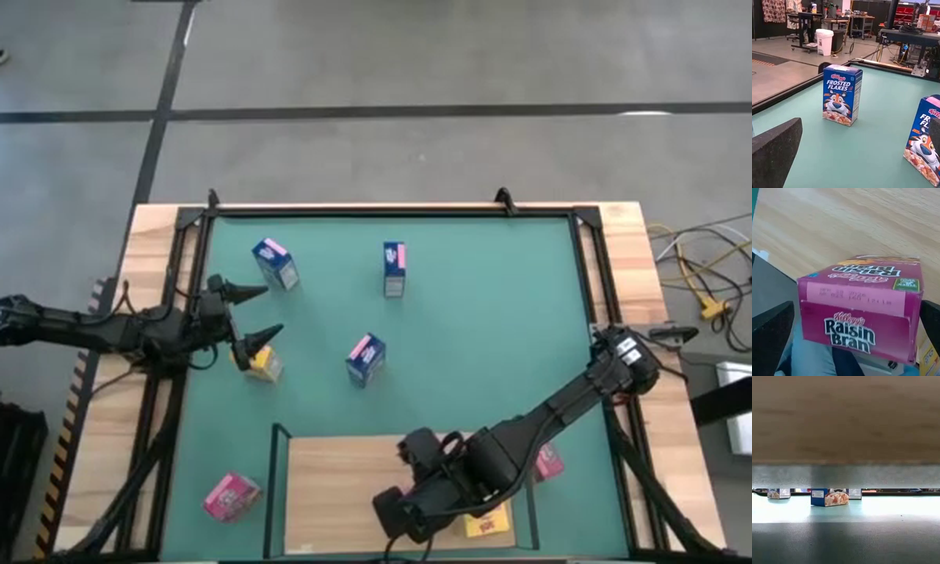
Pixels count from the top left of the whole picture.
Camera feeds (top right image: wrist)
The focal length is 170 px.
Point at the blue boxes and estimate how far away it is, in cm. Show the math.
Position in the image: (841, 94)
Edges: (837, 121), (844, 66)
Size in pixels = √((844 - 837)² + (121 - 66)²) = 55 px
Actual size ≈ 12.7 cm
Distance = focal length · actual size / size in pixels = 170 · 12.7 / 55 = 39.3 cm
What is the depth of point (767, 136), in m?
0.077
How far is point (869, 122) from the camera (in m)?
0.404
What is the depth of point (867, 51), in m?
5.519
